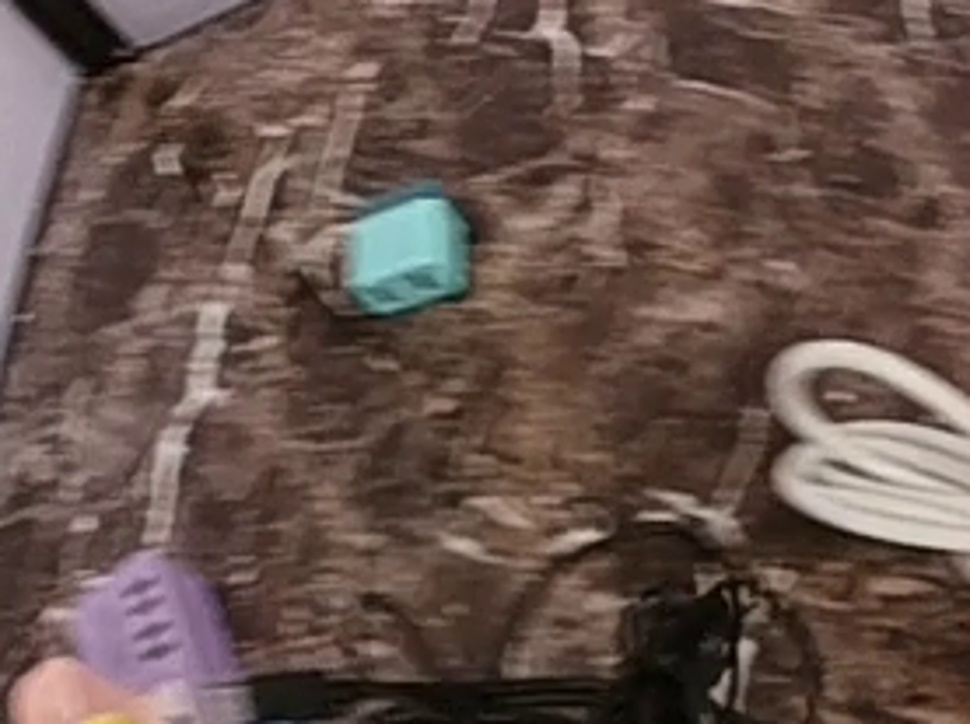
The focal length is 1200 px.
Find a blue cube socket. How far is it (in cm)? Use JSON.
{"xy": [404, 246], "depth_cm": 46.7}
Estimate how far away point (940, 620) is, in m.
0.349
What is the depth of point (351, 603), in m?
0.436
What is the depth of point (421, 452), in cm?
45.3
